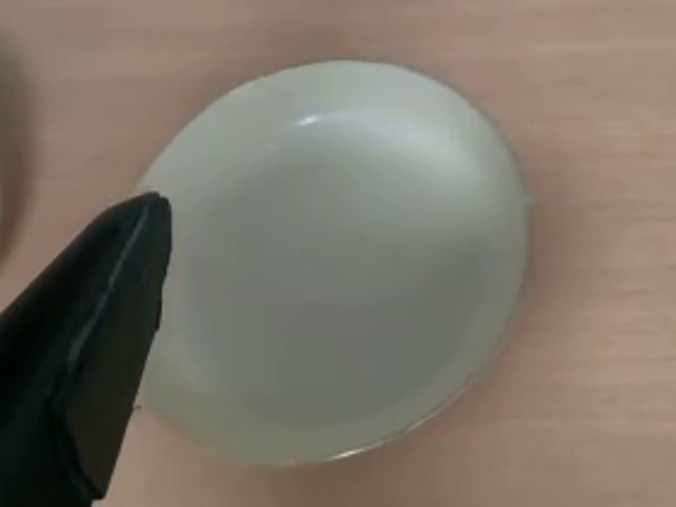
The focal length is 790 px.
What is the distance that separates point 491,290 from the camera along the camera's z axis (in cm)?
25.1

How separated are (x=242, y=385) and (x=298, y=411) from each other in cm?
2.2

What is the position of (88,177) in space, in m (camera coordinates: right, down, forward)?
(-0.099, -0.031, 0.325)

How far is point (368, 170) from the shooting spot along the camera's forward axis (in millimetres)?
289

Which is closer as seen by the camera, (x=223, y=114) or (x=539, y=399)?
(x=539, y=399)

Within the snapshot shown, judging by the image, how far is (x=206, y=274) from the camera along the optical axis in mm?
287

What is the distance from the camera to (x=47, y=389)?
0.09 m

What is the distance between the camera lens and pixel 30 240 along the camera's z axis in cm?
31.8

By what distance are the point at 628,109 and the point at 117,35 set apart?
0.748 feet

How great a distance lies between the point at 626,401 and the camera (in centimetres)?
22.6

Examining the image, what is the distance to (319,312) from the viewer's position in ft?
0.88

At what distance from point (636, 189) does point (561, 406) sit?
0.263 feet

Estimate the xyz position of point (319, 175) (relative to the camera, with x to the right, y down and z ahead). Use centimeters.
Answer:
(-0.6, -2.9, 29.5)

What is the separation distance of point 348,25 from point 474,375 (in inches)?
6.59

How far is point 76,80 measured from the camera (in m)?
0.35

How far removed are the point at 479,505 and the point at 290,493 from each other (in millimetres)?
57

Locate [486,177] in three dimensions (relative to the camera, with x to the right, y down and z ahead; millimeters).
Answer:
(52, -26, 269)

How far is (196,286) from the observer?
28.5 cm

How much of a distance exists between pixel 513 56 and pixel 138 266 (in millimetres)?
226

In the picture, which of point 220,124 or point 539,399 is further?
point 220,124

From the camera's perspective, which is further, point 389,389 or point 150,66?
point 150,66
